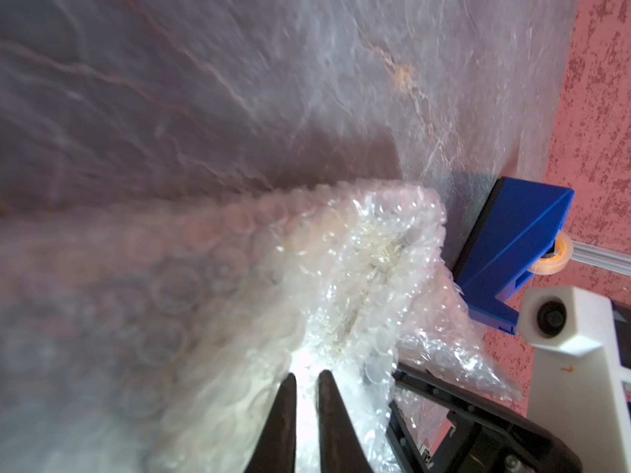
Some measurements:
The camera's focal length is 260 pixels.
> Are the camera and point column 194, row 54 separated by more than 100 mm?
No.
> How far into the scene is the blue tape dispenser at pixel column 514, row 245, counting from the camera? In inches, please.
11 in.
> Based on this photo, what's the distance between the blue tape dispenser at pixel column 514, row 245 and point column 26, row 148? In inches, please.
14 in.
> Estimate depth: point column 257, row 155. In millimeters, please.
86 mm.
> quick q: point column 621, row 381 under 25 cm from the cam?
Yes.
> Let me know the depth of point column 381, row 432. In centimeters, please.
13 cm.
